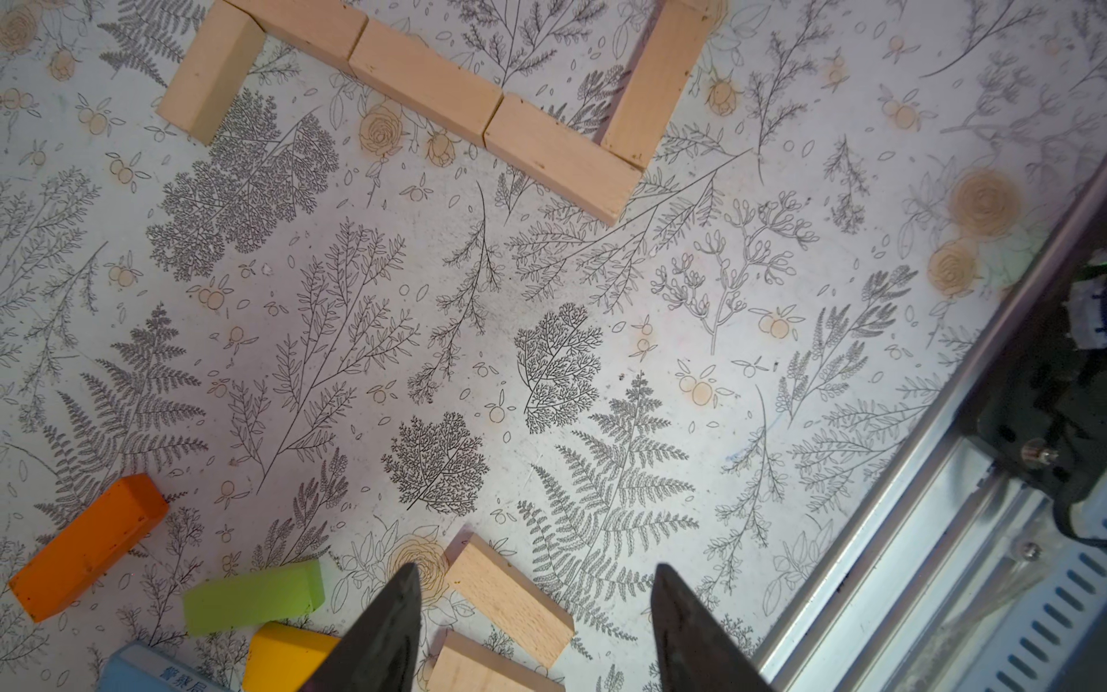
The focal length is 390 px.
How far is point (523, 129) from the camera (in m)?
0.220
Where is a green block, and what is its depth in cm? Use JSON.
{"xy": [282, 592], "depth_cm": 22.0}
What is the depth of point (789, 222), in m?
0.227
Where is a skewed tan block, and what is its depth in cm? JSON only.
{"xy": [225, 49], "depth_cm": 22.5}
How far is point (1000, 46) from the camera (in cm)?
22.6
